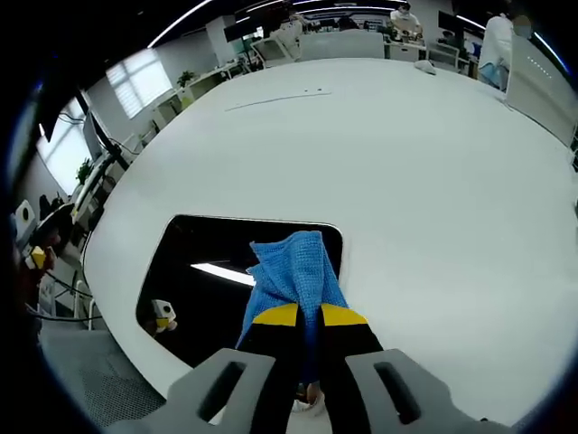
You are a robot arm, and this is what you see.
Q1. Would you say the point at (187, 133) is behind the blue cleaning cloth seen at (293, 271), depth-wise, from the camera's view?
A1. yes

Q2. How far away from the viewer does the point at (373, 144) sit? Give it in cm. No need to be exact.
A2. Approximately 23 cm.

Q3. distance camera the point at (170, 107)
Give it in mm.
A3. The depth is 3351 mm.

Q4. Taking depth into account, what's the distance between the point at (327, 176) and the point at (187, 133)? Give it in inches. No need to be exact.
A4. It's about 18 in.

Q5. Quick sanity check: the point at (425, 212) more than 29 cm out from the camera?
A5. no

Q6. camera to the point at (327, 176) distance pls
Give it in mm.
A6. That's 207 mm.

